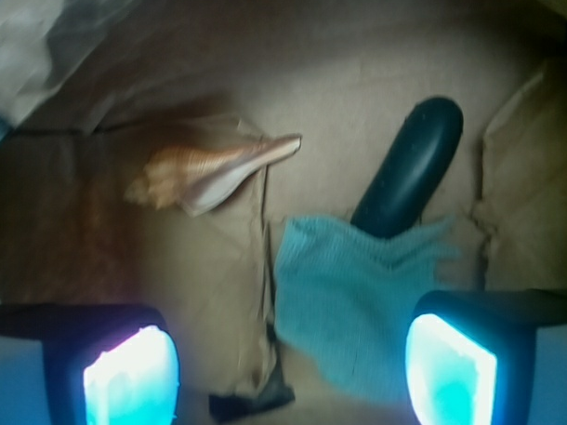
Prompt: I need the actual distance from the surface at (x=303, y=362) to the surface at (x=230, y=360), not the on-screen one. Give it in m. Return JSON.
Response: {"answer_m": 0.041}

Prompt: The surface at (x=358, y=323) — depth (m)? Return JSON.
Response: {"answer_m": 0.139}

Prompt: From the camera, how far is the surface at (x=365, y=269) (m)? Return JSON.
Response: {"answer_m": 0.142}

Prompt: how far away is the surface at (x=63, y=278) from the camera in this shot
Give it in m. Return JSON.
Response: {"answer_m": 0.148}

